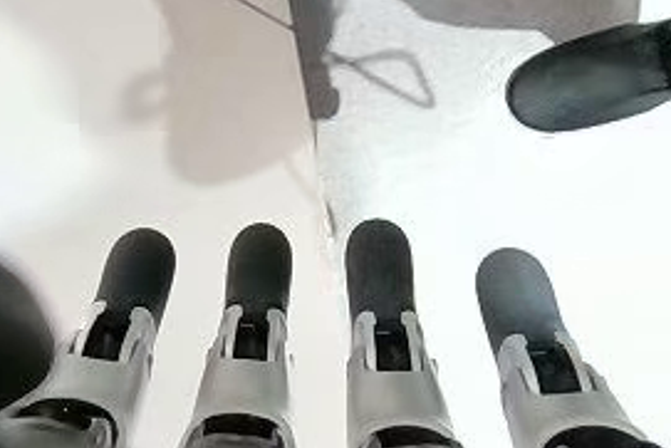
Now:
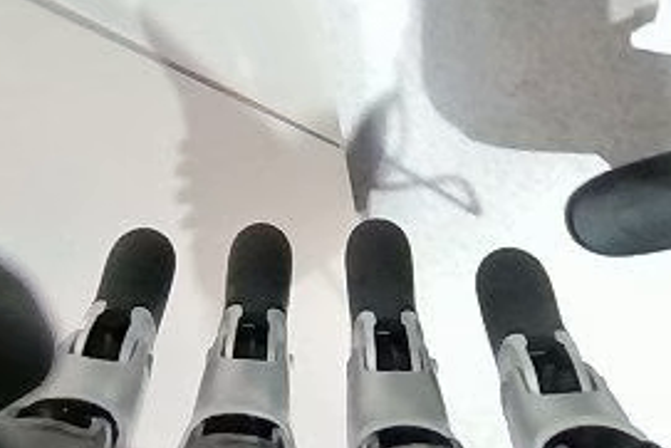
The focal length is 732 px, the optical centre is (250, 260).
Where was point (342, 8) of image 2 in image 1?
out of view
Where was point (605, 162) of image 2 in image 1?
[546, 38]
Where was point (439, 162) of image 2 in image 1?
[386, 38]
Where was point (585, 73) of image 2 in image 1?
out of view
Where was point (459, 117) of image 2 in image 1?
out of view
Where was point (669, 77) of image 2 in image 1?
out of view
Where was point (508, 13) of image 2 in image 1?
out of view
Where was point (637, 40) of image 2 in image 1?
out of view
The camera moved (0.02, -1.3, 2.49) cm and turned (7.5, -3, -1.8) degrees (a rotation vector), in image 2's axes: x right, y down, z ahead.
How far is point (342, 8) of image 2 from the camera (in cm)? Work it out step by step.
Same point in image 1: out of view, so can't triangulate
Depth by eye ≈ 53.4 cm
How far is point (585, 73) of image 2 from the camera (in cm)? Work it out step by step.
Same point in image 1: out of view, so can't triangulate
Depth by eye ≈ 48.7 cm
